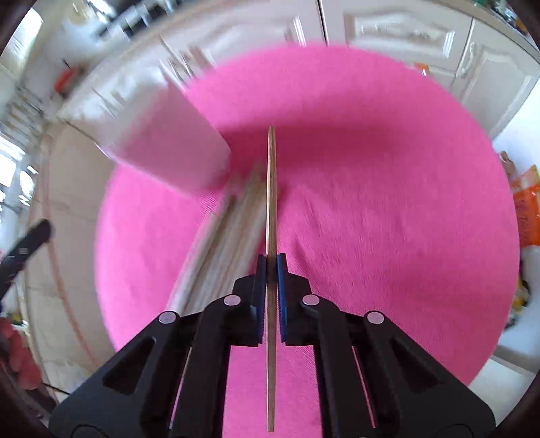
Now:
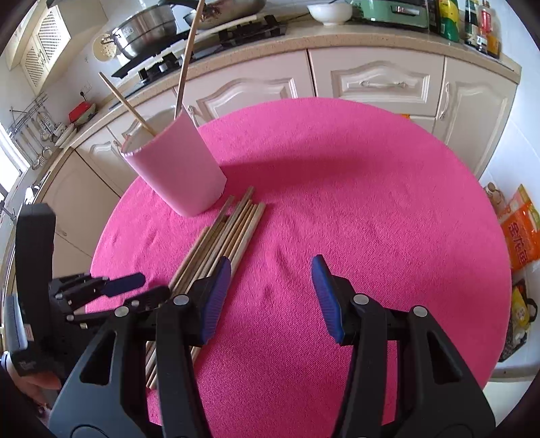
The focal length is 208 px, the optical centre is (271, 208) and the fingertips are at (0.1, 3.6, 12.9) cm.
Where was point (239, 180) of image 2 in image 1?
[244, 149]
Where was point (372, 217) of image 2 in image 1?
[400, 209]
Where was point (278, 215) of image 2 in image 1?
[293, 199]
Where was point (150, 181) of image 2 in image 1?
[141, 170]
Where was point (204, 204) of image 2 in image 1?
[205, 180]
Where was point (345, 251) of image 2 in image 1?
[369, 250]
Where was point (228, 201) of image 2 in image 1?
[234, 177]
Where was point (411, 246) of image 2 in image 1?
[435, 247]
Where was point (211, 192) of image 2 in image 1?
[213, 167]
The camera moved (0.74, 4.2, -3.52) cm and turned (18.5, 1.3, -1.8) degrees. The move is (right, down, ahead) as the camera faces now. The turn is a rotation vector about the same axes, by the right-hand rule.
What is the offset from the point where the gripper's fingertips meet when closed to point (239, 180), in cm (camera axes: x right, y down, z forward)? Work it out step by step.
Match in image 1: (244, 149)
Lens distortion: small
With the camera's turn undone = (244, 149) rotated by (-18.5, -1.3, 1.8) degrees = (241, 217)
Shift in y = 217 - 180 = 37 px
Pixels from centre = 217 - 208 = 9 px
Depth = (focal length * move down - pixels from centre * move ahead) / shift = (208 * 4.2 - 9 * (-3.52)) / 37 = (873.6 - (-31.68)) / 37 = 905.28 / 37 = 24.5 cm
Right of the camera = (x - centre x) * depth / focal length = (239 - 271) * 24.5 / 208 = -3.8 cm
Down from the camera = (y - centre y) * depth / focal length = (180 - 208) * 24.5 / 208 = -3.3 cm
Offset = (right, down, depth) - fingertips = (-3.8, -3.3, 24.5) - (0.1, 3.6, 12.9) = (-3.9, -6.9, 11.6) cm
Between the fingers? no
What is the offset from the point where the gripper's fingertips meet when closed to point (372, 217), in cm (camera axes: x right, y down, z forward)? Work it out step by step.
Match in image 1: (400, 209)
Lens distortion: noticeable, but triangulation still works here
With the camera's turn undone = (400, 209) rotated by (-18.5, -1.3, 1.8) degrees = (400, 282)
Shift in y = 282 - 217 = 65 px
Pixels from centre = 282 - 208 = 74 px
Depth = (focal length * move down - pixels from centre * move ahead) / shift = (208 * 4.2 - 74 * (-3.52)) / 65 = (873.6 - (-260.48)) / 65 = 1134.08 / 65 = 17.4 cm
Right of the camera ≈ 9.2 cm
Down from the camera ≈ 0.8 cm
Offset = (right, down, depth) - fingertips = (9.2, 0.8, 17.4) - (0.1, 3.6, 12.9) = (9.1, -2.8, 4.5) cm
Between the fingers? no
